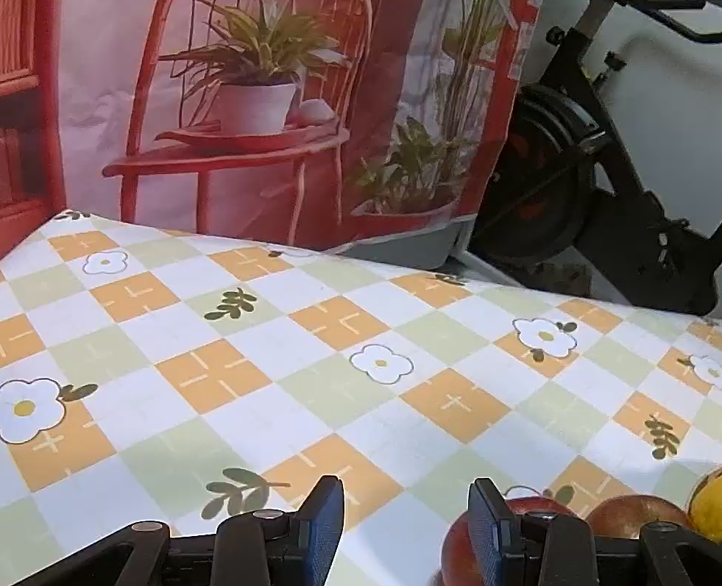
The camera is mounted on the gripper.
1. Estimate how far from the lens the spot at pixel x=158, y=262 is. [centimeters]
44.5cm from the camera.
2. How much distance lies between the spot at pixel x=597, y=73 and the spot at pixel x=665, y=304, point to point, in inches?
Around 23.6in.
